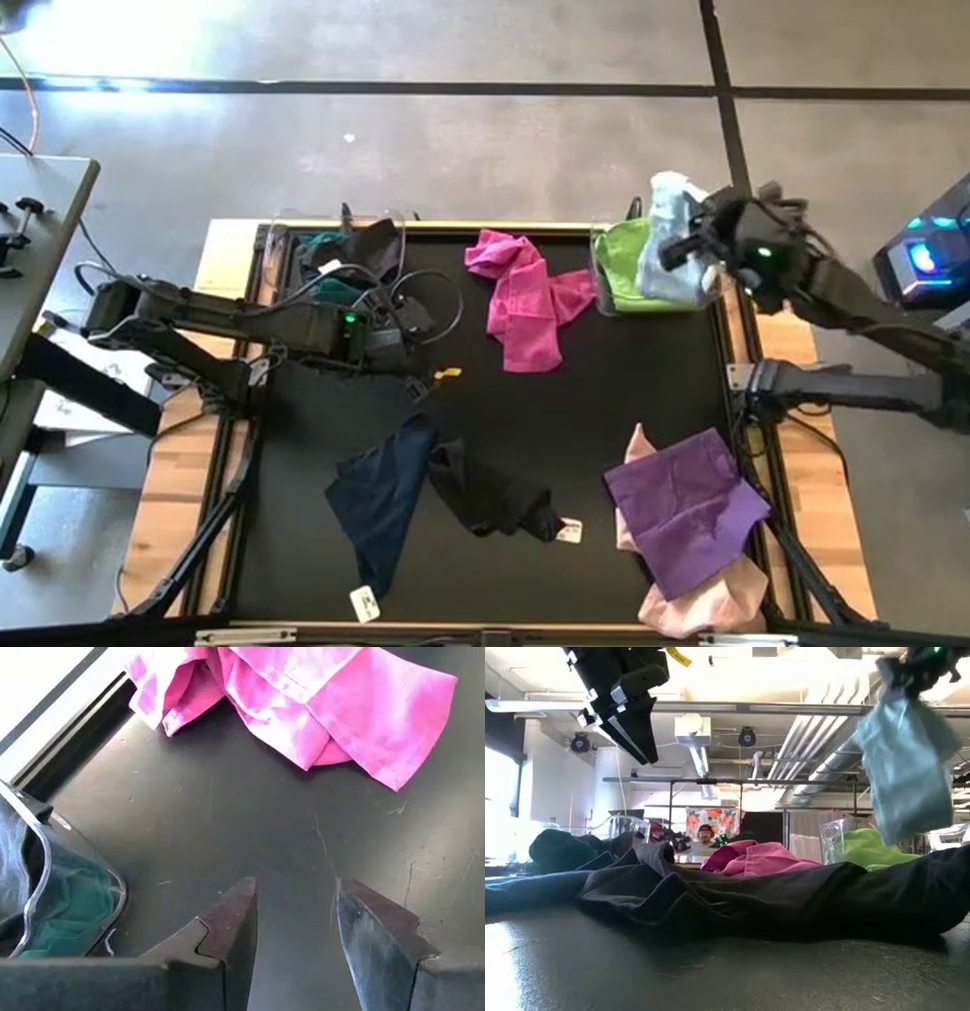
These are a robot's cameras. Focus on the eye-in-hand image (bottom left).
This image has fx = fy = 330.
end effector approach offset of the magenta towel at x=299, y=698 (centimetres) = 20.9
